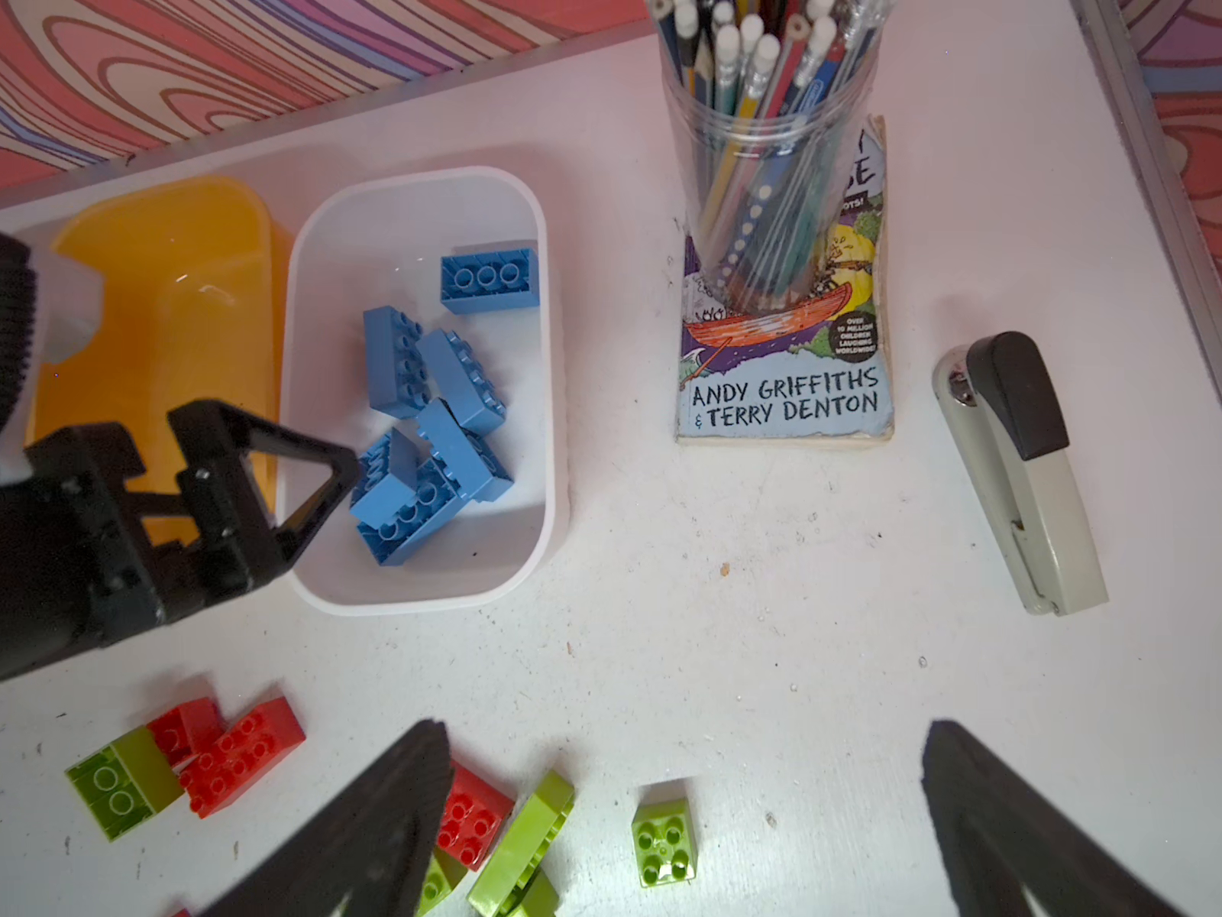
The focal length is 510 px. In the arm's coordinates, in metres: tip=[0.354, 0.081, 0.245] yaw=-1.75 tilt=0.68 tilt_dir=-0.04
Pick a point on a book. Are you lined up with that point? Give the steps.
Book: at (787, 377)
Going straight down, the gripper lands at: (719, 621)
Gap right in the picture ≈ 0.046 m
Gap up in the picture ≈ 0.138 m
Picture right, in the arm's axes = (cos(yaw), sin(yaw)) = (cos(-1.75), sin(-1.75)) = (-0.178, -0.984)
Picture up, in the arm's axes = (-sin(yaw), cos(yaw)) = (0.984, -0.178)
Move = gap right × picture right + gap up × picture up = 0.046 × (-0.178, -0.984) + 0.138 × (0.984, -0.178) = (0.128, -0.070) m
Target = tip + move = (0.354, 0.081) + (0.128, -0.070) = (0.482, 0.011) m
Distance to move = √(0.128² + (-0.070)²) = 0.146 m
Lined up (within 0.02 m)? 0.146 ≥ 0.02, so no
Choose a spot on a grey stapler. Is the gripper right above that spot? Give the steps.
Grey stapler: at (991, 380)
Going straight down, the gripper lands at: (719, 621)
Gap right in the picture ≈ 0.152 m
Gap up in the picture ≈ 0.122 m
Picture right, in the arm's axes = (cos(yaw), sin(yaw)) = (cos(-1.75), sin(-1.75)) = (-0.178, -0.984)
Picture up, in the arm's axes = (-sin(yaw), cos(yaw)) = (0.984, -0.178)
Move = gap right × picture right + gap up × picture up = 0.152 × (-0.178, -0.984) + 0.122 × (0.984, -0.178) = (0.093, -0.171) m
Target = tip + move = (0.354, 0.081) + (0.093, -0.171) = (0.447, -0.090) m
Distance to move = √(0.093² + (-0.171)²) = 0.195 m
Lined up (within 0.02 m)? 0.195 ≥ 0.02, so no
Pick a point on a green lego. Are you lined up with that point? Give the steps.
Green lego: at (125, 781)
Going straight down, the gripper lands at: (719, 621)
Gap right in the picture ≈ -0.350 m
Gap up in the picture ≈ -0.082 m
Picture right, in the arm's axes = (cos(yaw), sin(yaw)) = (cos(-1.75), sin(-1.75)) = (-0.178, -0.984)
Picture up, in the arm's axes = (-sin(yaw), cos(yaw)) = (0.984, -0.178)
Move = gap right × picture right + gap up × picture up = -0.350 × (-0.178, -0.984) + (-0.082) × (0.984, -0.178) = (-0.018, 0.359) m
Target = tip + move = (0.354, 0.081) + (-0.018, 0.359) = (0.336, 0.440) m
Distance to move = √((-0.018)² + 0.359²) = 0.359 m
Lined up (within 0.02 m)? 0.359 ≥ 0.02, so no
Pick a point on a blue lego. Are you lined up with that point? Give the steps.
Blue lego: at (487, 281)
Going straight down, the gripper lands at: (719, 621)
Gap right in the picture ≈ -0.154 m
Gap up in the picture ≈ 0.215 m
Picture right, in the arm's axes = (cos(yaw), sin(yaw)) = (cos(-1.75), sin(-1.75)) = (-0.178, -0.984)
Picture up, in the arm's axes = (-sin(yaw), cos(yaw)) = (0.984, -0.178)
Move = gap right × picture right + gap up × picture up = -0.154 × (-0.178, -0.984) + 0.215 × (0.984, -0.178) = (0.239, 0.113) m
Target = tip + move = (0.354, 0.081) + (0.239, 0.113) = (0.593, 0.194) m
Distance to move = √(0.239² + 0.113²) = 0.264 m
Lined up (within 0.02 m)? 0.264 ≥ 0.02, so no
